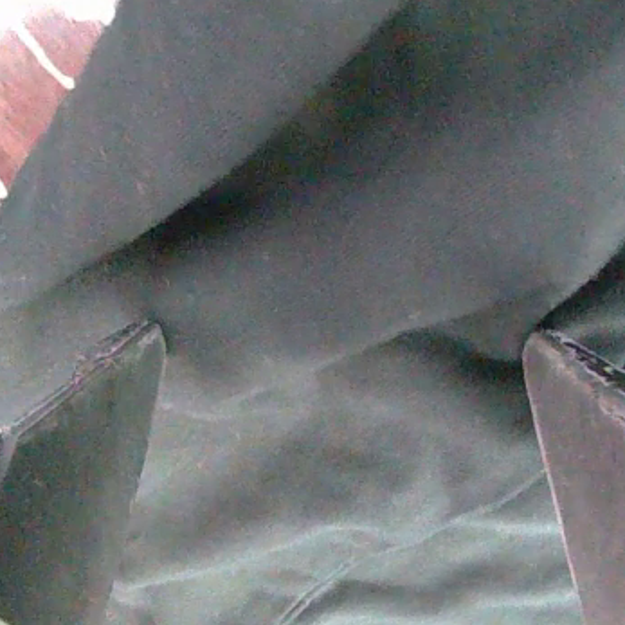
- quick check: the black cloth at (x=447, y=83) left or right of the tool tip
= right
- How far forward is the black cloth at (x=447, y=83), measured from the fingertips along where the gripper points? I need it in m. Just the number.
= 0.019
